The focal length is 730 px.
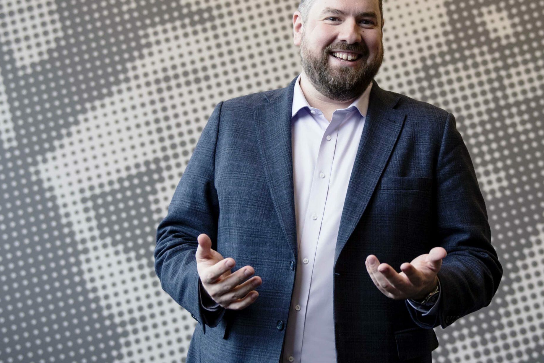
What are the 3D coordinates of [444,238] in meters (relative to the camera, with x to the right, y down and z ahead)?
(0.50, 0.16, 2.09)

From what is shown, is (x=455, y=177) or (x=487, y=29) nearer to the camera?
(x=455, y=177)

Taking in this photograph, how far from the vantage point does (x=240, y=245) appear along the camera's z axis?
203 centimetres

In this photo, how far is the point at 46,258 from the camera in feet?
16.2

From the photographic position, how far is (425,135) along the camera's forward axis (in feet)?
6.83

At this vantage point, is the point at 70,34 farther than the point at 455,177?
Yes

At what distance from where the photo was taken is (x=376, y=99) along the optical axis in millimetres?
2173

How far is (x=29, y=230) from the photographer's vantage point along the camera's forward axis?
4.95 meters

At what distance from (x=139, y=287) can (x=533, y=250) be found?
8.58 feet

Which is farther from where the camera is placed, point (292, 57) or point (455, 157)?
point (292, 57)

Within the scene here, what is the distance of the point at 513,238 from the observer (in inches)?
189

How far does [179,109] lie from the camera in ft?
16.2

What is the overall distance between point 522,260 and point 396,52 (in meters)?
1.63

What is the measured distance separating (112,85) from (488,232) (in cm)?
342

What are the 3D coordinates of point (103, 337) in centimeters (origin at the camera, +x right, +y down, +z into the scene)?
(-109, 101, 489)

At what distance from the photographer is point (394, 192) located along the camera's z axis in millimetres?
1977

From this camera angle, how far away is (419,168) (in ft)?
6.66

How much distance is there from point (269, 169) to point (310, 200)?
0.14m

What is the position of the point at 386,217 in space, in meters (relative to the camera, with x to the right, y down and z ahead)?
(0.31, 0.10, 1.96)

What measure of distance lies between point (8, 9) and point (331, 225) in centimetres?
383

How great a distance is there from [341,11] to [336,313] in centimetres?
84
